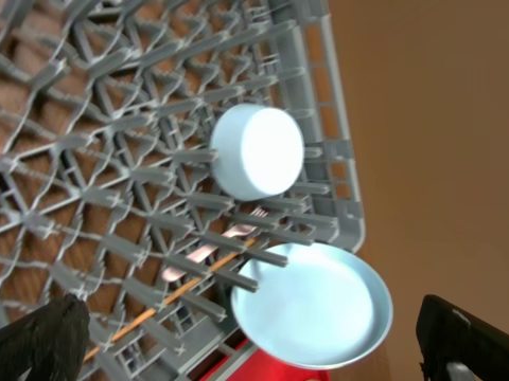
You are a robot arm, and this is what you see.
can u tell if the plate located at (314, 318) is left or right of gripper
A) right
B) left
A)
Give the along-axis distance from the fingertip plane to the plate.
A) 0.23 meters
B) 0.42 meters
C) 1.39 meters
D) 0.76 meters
A)
